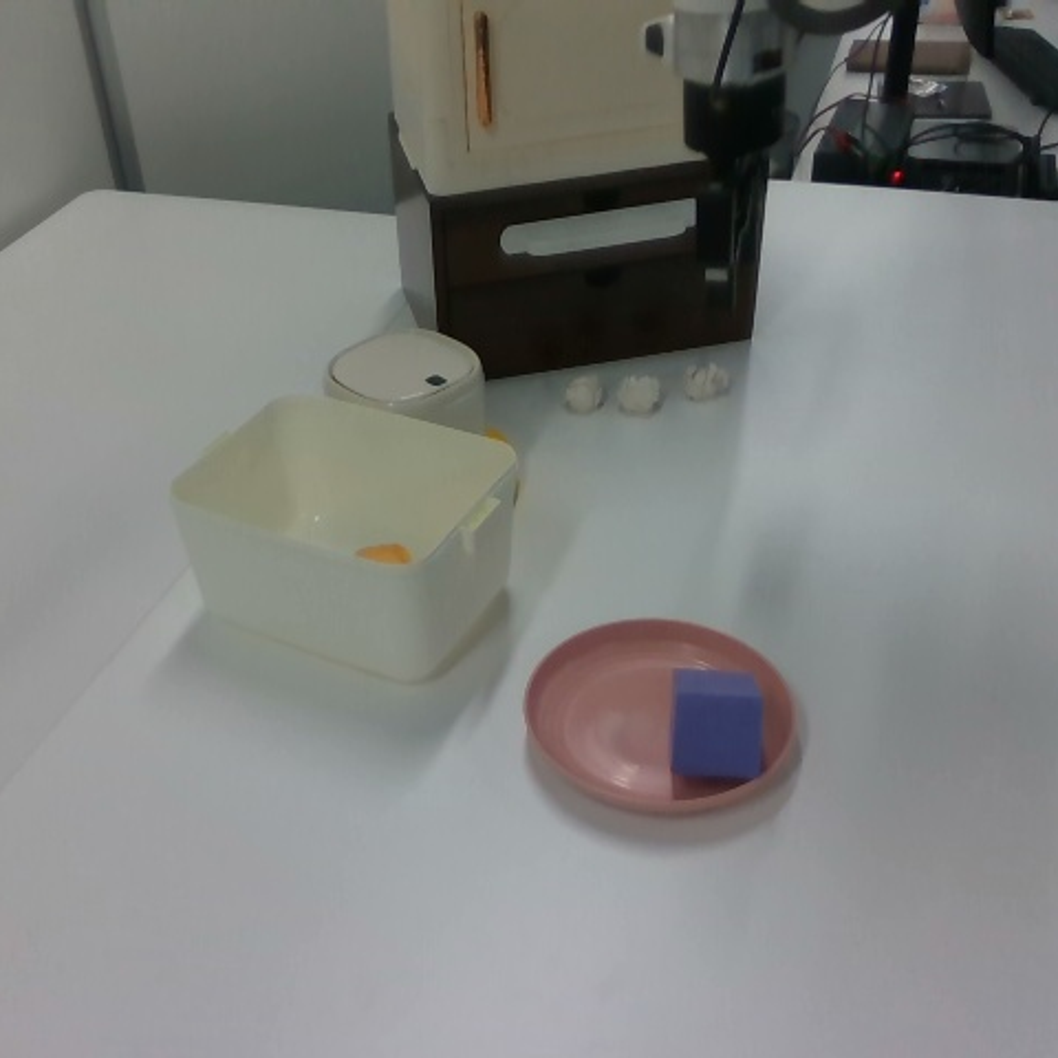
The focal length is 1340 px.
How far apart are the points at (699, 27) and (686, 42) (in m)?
0.02
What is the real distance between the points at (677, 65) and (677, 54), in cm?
0.8
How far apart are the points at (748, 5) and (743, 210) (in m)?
0.15
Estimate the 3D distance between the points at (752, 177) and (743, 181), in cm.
0.7
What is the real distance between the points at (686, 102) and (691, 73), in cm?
3.0
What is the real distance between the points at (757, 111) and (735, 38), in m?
0.06
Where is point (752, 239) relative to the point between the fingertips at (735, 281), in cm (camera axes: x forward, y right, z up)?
2.0, 1.9, 3.8
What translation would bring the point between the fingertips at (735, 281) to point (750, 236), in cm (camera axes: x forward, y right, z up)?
1.9, 1.7, 4.0
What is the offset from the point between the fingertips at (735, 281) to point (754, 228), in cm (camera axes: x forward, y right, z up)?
1.4, 1.9, 4.6
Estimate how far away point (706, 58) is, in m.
0.96
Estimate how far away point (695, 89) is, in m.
1.00
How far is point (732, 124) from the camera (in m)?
0.98
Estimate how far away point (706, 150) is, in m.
1.00
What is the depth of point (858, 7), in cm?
82.5
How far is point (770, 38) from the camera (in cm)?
94.5
